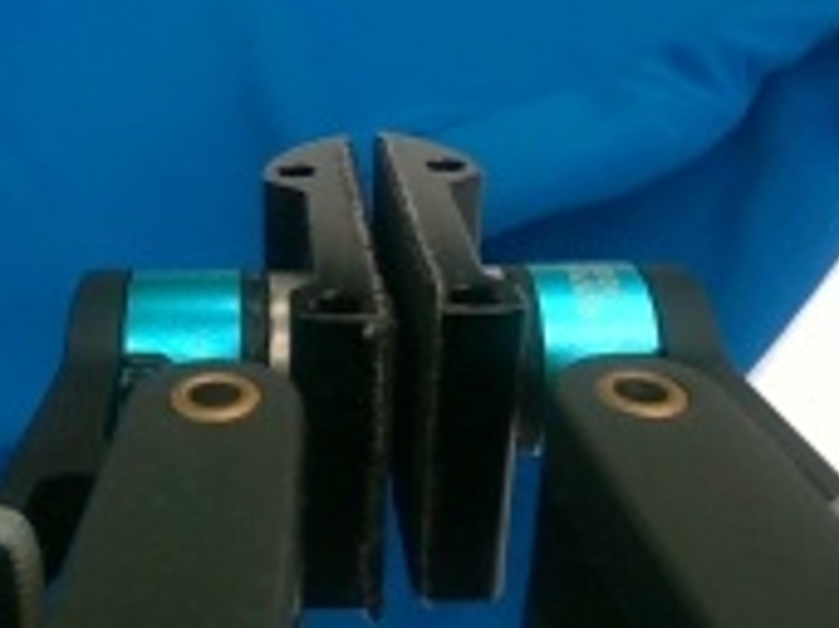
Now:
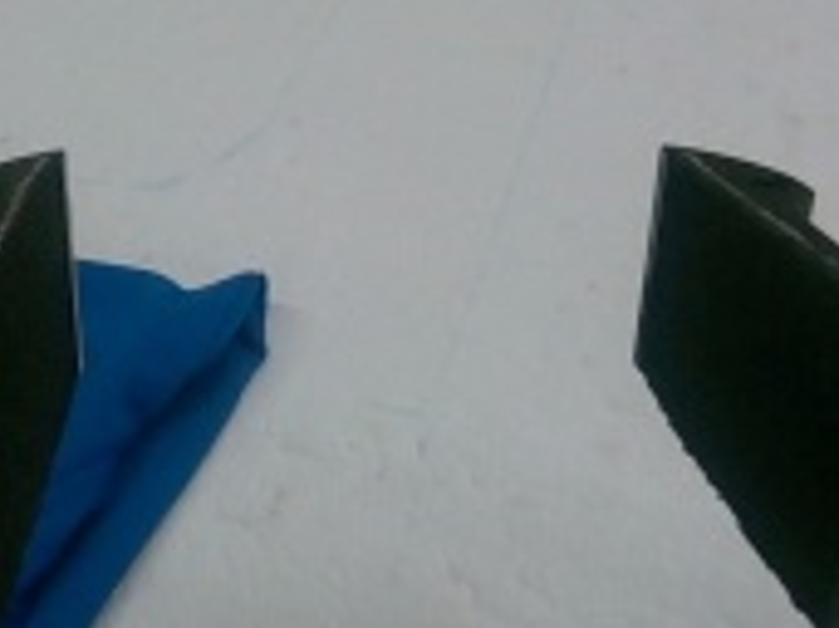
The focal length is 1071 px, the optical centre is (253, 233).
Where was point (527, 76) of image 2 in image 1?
out of view
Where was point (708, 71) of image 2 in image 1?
out of view
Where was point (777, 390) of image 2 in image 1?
on the gripper
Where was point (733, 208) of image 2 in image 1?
on the gripper
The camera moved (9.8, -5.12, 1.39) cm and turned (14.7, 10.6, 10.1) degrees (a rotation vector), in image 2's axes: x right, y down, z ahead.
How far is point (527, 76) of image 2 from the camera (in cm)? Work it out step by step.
Same point in image 1: out of view, so can't triangulate
Depth ≈ 29.5 cm
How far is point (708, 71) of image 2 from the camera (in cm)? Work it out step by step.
Same point in image 1: out of view, so can't triangulate
Depth ≈ 28.3 cm
